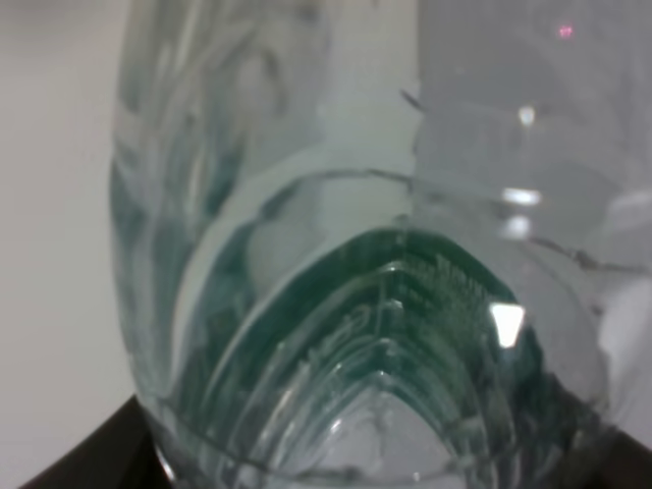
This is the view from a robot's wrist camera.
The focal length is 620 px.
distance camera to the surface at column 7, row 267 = 23.8 cm
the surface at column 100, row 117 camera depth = 25.5 cm
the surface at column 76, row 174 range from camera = 25.3 cm
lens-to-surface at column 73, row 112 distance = 24.4 cm
